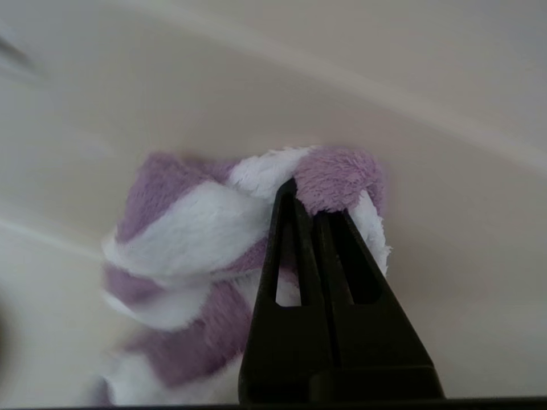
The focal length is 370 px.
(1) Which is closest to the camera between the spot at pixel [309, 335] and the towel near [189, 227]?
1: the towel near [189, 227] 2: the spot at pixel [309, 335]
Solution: 2
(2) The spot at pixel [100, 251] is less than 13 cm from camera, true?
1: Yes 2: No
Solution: 2
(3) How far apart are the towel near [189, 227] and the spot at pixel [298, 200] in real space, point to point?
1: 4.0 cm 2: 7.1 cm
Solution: 1
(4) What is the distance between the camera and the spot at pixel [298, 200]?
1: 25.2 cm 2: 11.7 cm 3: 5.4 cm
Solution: 2
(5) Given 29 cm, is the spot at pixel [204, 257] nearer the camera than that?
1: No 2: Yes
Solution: 2
